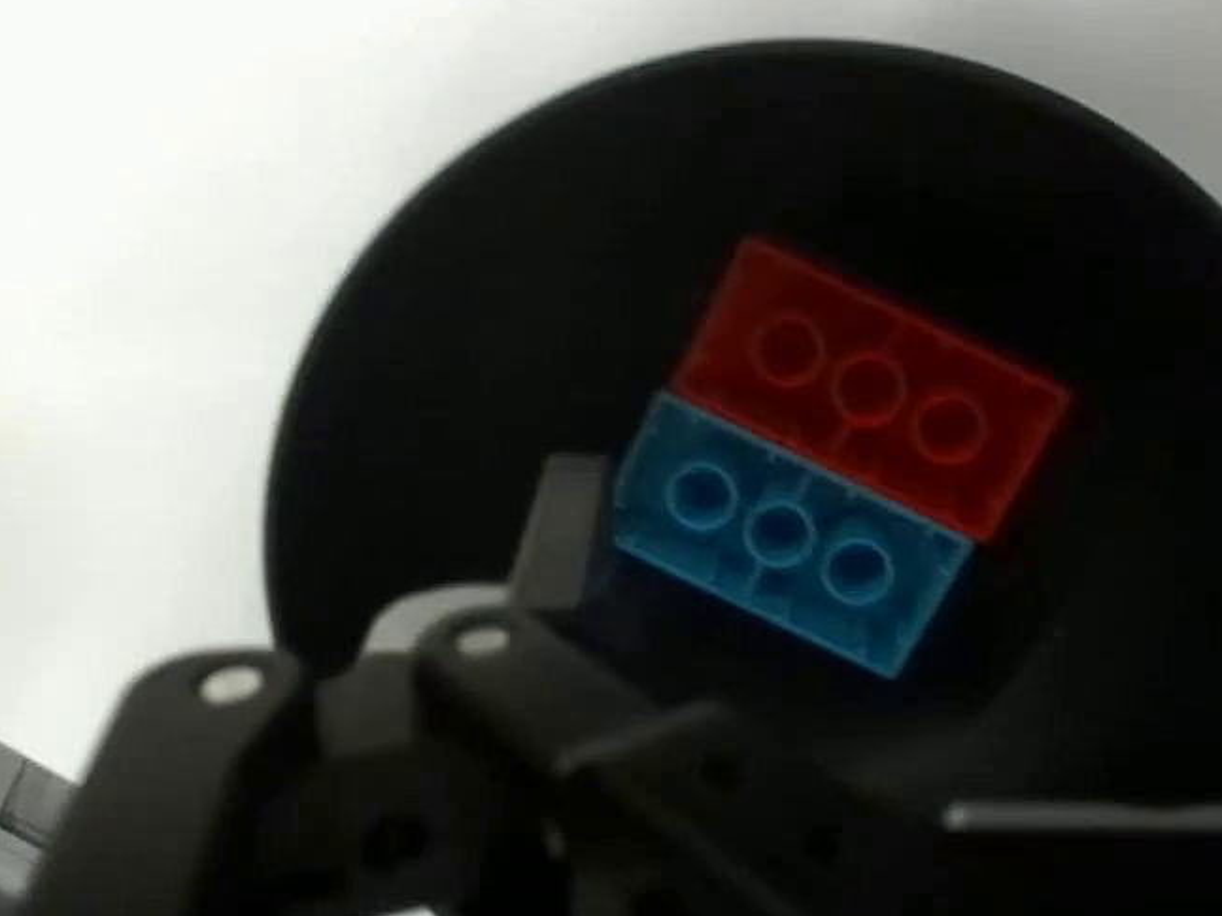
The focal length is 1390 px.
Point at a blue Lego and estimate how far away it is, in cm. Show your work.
Location: (775, 535)
Opposite edges: (624, 461), (934, 613)
Span in pixels = sqrt((934 - 624)**2 + (613 - 461)**2) = 345 px
Real span ~ 6.3 cm
Distance from the camera = focal length * real span / span in pixels = 1390 * 6.3 / 345 = 25.4 cm
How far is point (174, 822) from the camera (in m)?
0.09
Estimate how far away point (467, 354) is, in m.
0.24
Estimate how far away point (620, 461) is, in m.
0.26
